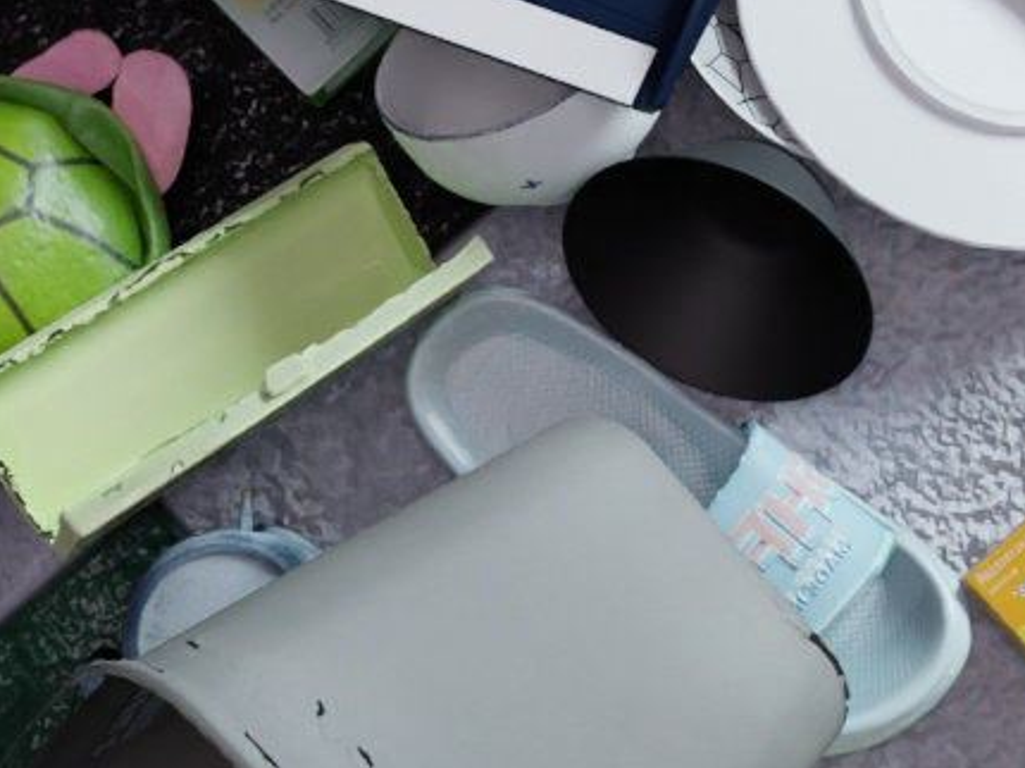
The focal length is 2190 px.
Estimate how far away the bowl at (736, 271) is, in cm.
83.1
